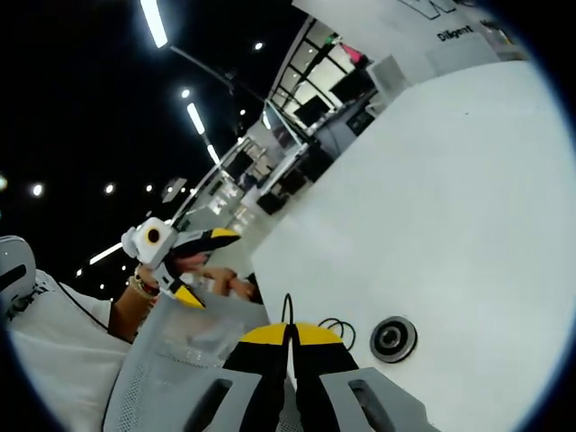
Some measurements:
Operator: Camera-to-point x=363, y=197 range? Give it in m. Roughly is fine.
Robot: 0.35
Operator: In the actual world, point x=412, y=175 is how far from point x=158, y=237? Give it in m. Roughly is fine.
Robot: 0.44
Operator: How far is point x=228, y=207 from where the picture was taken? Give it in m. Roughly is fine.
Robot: 5.07
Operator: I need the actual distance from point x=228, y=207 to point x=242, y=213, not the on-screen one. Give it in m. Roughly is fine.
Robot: 0.47
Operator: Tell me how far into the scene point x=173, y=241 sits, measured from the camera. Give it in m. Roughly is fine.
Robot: 0.28
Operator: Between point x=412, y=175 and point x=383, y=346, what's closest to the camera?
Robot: point x=383, y=346
